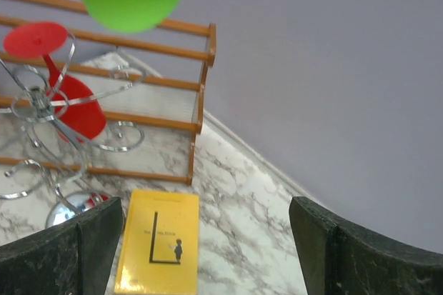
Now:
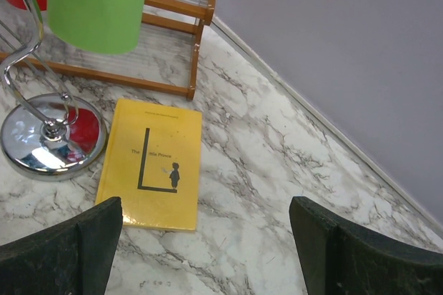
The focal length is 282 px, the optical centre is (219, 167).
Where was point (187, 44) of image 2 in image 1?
[186, 139]
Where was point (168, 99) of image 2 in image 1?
[172, 186]
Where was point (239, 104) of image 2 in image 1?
[229, 185]
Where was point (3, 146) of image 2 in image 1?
hidden
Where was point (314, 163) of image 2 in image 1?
hidden
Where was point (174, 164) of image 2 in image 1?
[178, 240]
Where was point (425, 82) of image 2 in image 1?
[370, 163]
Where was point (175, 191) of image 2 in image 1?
[179, 262]
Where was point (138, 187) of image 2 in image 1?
[150, 261]
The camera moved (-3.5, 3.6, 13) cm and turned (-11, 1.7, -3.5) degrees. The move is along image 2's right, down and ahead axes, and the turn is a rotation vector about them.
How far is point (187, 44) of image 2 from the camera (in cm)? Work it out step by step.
Same point in image 1: (186, 139)
Lens distortion: small
With the camera's turn undone = (186, 139) rotated by (11, -1.7, 3.5) degrees = (180, 80)
Shift in y = 80 − 44 = 36 px
Pixels from centre = 80 − 167 = -87 px
Depth = (focal length × move down − pixels from centre × move ahead) / shift = (282 × 3.6 − (-87) × 13) / 36 = (1015.2 − (-1131)) / 36 = 2146.2 / 36 = 59.6 cm
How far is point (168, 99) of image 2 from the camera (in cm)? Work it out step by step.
Same point in image 1: (172, 186)
Lens distortion: small
With the camera's turn undone = (172, 186) rotated by (11, -1.7, 3.5) degrees = (164, 128)
Shift in y = 128 − 99 = 29 px
Pixels from centre = 128 − 167 = -39 px
Depth = (focal length × move down − pixels from centre × move ahead) / shift = (282 × 3.6 − (-39) × 13) / 29 = (1015.2 − (-507)) / 29 = 1522.2 / 29 = 52.5 cm
